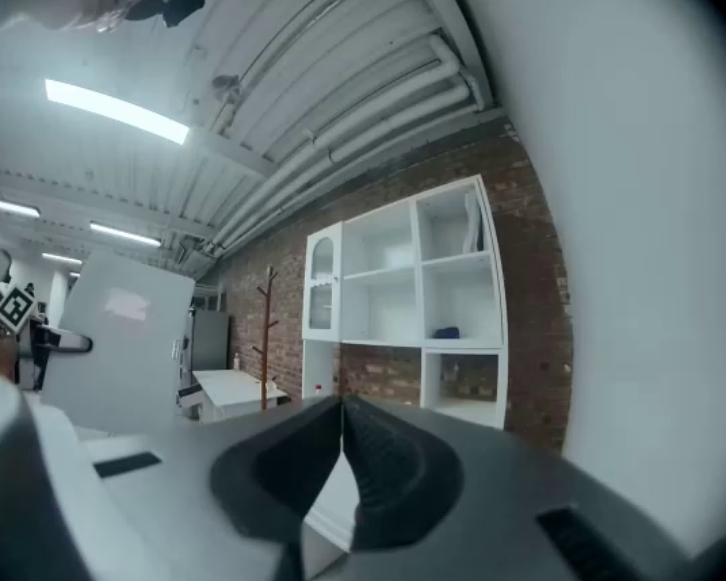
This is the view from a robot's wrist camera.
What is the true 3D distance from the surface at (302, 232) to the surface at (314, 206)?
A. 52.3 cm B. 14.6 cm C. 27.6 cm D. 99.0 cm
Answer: C
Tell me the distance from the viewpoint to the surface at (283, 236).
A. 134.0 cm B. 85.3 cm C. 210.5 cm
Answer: C
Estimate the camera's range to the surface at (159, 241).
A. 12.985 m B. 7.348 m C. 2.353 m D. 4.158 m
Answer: C
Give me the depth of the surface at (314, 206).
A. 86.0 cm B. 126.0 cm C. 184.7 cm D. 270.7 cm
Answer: C
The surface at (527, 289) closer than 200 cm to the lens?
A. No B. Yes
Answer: B
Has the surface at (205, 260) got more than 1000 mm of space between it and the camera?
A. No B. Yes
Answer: B
